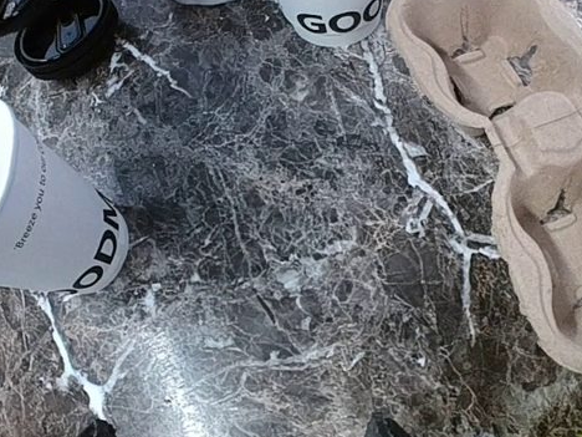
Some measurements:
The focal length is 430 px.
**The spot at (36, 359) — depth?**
23 cm.

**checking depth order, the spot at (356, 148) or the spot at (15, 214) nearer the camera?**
The spot at (15, 214).

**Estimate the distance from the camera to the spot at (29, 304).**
24 cm.

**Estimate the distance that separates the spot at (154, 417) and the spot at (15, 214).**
13 cm.

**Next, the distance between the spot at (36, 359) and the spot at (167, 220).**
13 cm.

